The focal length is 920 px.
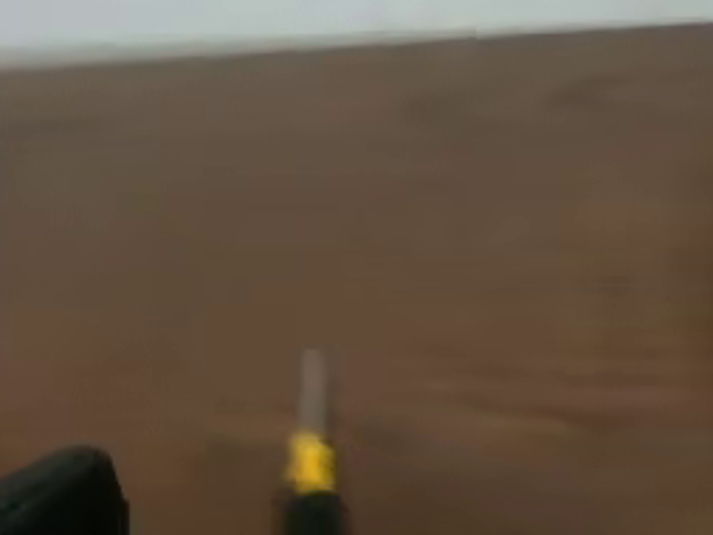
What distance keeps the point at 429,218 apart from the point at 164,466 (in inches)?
6.41

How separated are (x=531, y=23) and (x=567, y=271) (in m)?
0.247

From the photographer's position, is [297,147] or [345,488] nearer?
[345,488]

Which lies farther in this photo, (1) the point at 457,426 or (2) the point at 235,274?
(2) the point at 235,274

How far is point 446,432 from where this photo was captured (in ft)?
1.089

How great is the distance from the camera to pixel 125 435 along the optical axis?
1.183 feet

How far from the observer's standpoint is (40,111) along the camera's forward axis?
59.5 centimetres

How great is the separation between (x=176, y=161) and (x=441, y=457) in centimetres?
26.4

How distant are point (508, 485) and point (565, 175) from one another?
192 mm

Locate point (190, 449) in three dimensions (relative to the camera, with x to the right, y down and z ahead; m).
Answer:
(-0.055, 0.063, 0.349)

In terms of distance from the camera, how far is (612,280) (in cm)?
37.9

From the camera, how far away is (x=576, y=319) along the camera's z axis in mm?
364

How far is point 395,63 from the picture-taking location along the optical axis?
58.5 cm

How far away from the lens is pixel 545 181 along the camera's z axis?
45.0 centimetres

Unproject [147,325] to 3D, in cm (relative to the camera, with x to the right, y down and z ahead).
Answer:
(-8.2, 2.3, 41.0)

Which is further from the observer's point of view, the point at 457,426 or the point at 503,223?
the point at 503,223

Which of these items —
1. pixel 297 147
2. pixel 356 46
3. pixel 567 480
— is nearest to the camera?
pixel 567 480

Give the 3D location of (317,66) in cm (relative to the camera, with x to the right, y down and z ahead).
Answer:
(-2.3, -12.9, 59.6)

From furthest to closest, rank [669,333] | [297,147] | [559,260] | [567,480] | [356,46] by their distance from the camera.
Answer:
[356,46], [297,147], [559,260], [669,333], [567,480]

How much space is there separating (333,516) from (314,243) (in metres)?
0.169

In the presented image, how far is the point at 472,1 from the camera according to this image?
0.573 m

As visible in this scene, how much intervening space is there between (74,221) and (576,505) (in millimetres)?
296

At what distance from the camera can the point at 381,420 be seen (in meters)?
0.342
